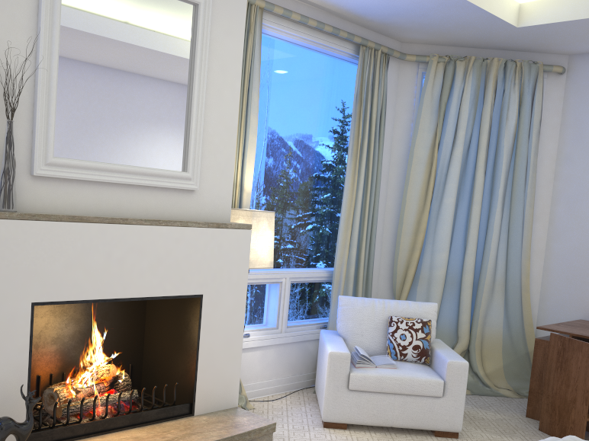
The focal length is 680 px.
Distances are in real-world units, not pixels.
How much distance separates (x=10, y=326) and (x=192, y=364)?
38.8 inches

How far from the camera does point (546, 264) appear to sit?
16.8 ft

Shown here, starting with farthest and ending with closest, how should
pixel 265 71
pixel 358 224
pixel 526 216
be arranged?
pixel 526 216 > pixel 358 224 > pixel 265 71

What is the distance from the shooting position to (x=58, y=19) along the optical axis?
8.84 feet

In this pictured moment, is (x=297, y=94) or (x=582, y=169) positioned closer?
(x=297, y=94)

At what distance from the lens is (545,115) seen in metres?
5.11

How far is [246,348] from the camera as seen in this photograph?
4.18 meters

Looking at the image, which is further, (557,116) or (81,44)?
(557,116)

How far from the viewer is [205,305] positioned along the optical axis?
10.7 feet

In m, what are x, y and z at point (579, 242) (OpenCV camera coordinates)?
(2.06, 0.16, 4.97)

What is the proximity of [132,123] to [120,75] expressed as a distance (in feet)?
0.68

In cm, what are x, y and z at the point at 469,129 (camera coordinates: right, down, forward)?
(127, -65, 500)

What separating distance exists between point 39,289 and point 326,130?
2.55 meters

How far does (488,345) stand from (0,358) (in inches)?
142

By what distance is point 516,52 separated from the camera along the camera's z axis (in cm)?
510

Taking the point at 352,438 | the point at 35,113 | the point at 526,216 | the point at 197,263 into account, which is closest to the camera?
the point at 35,113

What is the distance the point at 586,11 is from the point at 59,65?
312 cm

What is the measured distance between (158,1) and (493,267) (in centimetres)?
313

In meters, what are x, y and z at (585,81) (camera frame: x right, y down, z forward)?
(2.08, -0.99, 5.01)

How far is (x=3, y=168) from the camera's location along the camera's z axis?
253cm

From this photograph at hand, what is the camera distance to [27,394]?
2.63 metres

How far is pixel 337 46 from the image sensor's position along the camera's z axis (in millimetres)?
4558
